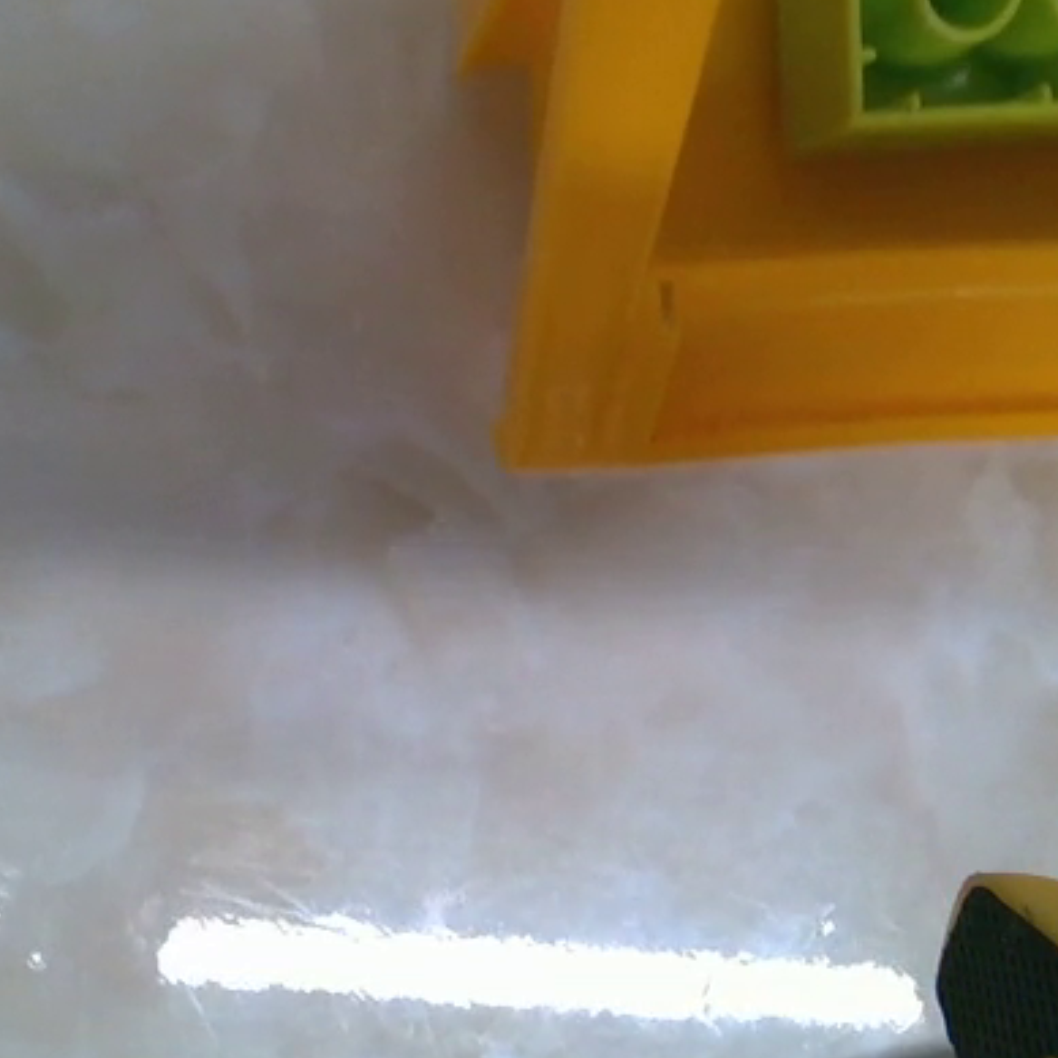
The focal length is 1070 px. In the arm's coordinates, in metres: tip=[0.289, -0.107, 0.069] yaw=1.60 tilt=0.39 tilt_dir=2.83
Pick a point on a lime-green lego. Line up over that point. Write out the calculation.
Lime-green lego: pixel (958, 4)
Spot straight below the gripper: (358, 738)
Error right in the image: about 0.070 m
Error up in the image: about 0.094 m
Image right, in the arm's axes = (cos(yaw), sin(yaw)) = (cos(1.60), sin(1.60)) = (-0.029, 1.000)
Image up, in the arm's axes = (-sin(yaw), cos(yaw)) = (-1.000, -0.029)
Move = error right * image right + error up * image up = 0.070 * (-0.029, 1.000) + 0.094 * (-1.000, -0.029) = (-0.096, 0.067) m
New position = tip + move = (0.289, -0.107) + (-0.096, 0.067) = (0.193, -0.040) m
Length of the move = sqrt((-0.096)^2 + 0.067^2) = 0.117 m
Already lined up (within 0.02 m)? 0.117 >= 0.02, so no
